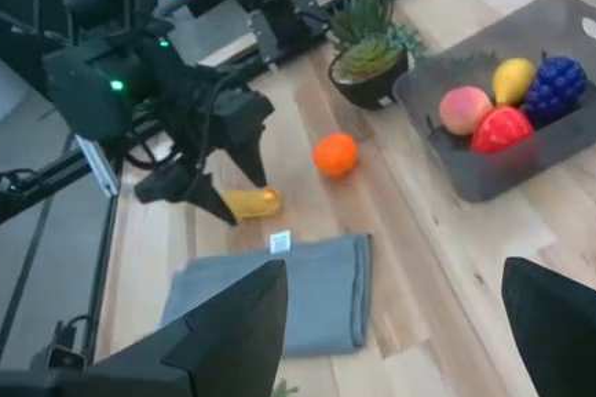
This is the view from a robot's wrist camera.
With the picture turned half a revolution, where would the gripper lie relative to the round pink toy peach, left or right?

right

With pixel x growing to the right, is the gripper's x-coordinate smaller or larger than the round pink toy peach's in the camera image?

smaller

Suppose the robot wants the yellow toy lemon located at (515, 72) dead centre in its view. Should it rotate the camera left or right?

right

